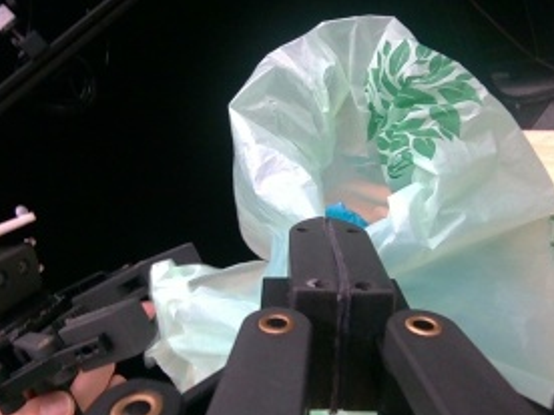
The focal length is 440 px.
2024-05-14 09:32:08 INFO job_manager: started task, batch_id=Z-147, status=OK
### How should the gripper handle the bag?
Pinch the rim gently, without tearing it.

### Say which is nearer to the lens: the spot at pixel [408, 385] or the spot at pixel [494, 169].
spot at pixel [408, 385]

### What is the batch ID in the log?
The batch ID in the log is Z-147.

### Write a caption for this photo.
Black robotic grippers work with an open, pale green plastic bag printed with leaves.

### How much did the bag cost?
Can't tell from the photo.

